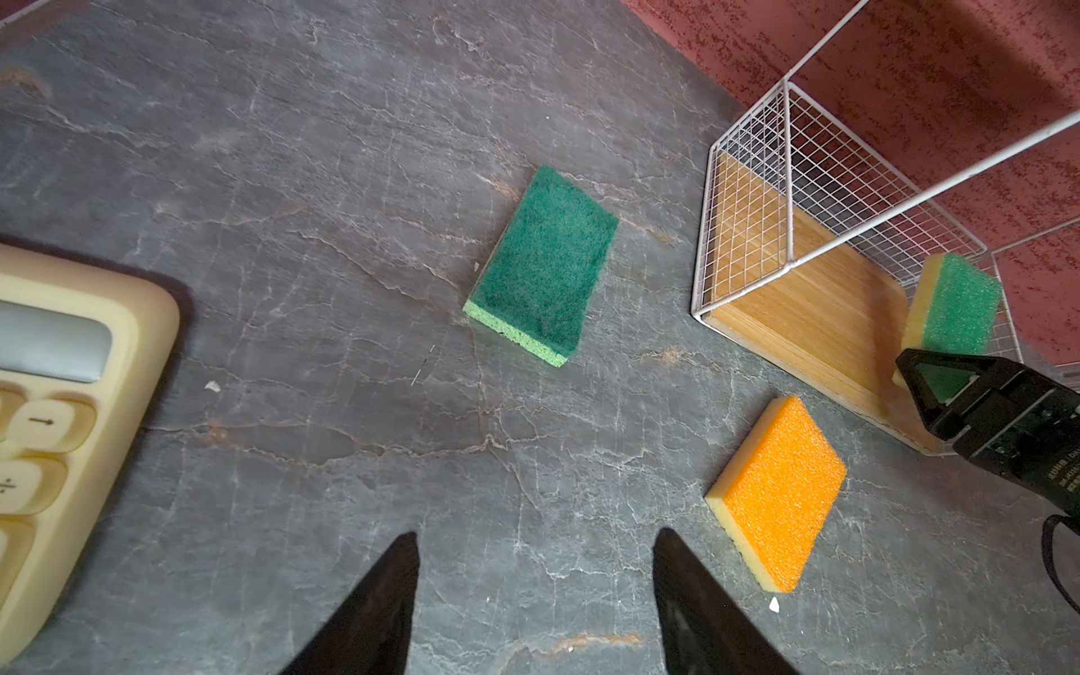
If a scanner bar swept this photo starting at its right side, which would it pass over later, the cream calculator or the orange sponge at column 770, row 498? the cream calculator
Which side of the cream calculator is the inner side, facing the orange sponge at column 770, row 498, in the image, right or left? right
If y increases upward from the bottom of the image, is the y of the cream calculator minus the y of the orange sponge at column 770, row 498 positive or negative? positive
